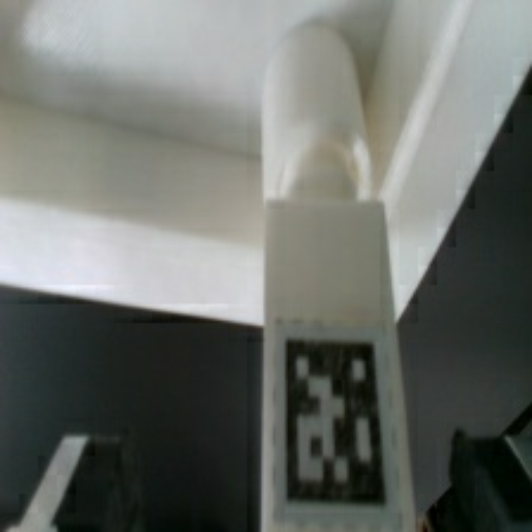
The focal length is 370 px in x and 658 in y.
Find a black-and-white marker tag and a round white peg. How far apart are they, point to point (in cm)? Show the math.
Black-and-white marker tag: at (328, 419), depth: about 8.1 cm
Round white peg: at (317, 115), depth: about 10.2 cm
Gap across the image: about 4.2 cm
Depth gap = 10.2 - 8.1 = 2.1 cm
Distance = sqrt(gap across the image^2 + depth gap^2) = sqrt(4.2^2 + 2.1^2) = 4.7 cm
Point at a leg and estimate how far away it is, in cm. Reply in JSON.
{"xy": [328, 286], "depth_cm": 8.9}
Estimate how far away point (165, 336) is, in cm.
20.1
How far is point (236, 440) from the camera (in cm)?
26.4
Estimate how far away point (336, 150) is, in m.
0.10
